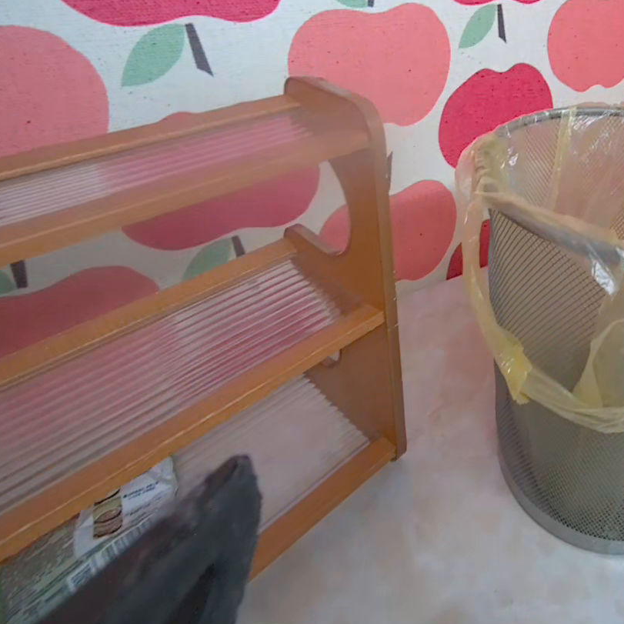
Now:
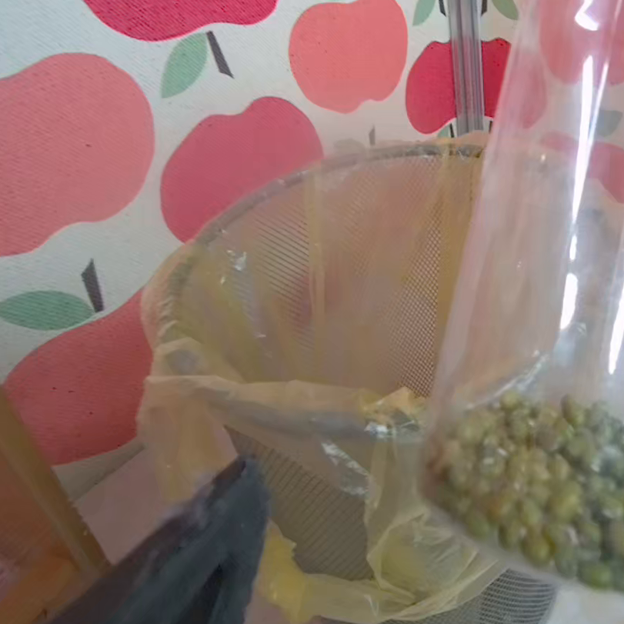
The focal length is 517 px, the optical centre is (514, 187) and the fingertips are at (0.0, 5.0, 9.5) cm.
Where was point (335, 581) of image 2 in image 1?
[545, 377]
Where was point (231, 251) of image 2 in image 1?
[510, 149]
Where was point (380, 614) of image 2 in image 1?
[573, 408]
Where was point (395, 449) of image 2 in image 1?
out of view
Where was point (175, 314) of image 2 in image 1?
[486, 166]
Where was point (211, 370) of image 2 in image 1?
[509, 195]
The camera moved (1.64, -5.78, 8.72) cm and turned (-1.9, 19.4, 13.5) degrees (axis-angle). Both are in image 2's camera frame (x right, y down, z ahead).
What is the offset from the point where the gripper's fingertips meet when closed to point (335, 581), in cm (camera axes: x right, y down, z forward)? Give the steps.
In image 1: (545, 377)
Lens distortion: small
With the camera's turn undone = (545, 377) rotated by (1.9, -19.4, -13.5) degrees = (412, 370)
Parallax in y = 370 - 581 = -211 px
Pixels from centre = 370 - 187 = 183 px
Depth = (focal length * move down - pixels from centre * move ahead) / parallax = (517 * (-5.78) - 183 * 8.72) / (-211) = (-2988.26 - 1595.76) / (-211) = -4584.02 / (-211) = 21.7 cm
Right of the camera ≈ -7.6 cm
Down from the camera ≈ 15.5 cm
From the fingertips = (right, down, depth) - fingertips = (-7.6, 15.5, 21.7) - (0.0, 5.0, 9.5) = (-7.6, 10.5, 12.2) cm
Between the fingers? no
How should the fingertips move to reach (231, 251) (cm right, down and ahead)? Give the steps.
In image 1: (510, 149)
Lens distortion: small, but non-square pixels can throw off triangulation
Depth by eye ≈ 29.9 cm
Right of the camera ≈ -16.4 cm
Down from the camera ≈ 3.5 cm
From the fingertips = (right, down, depth) - fingertips = (-16.4, 3.5, 29.9) - (0.0, 5.0, 9.5) = (-16.4, -1.5, 20.4) cm
Between the fingers? no
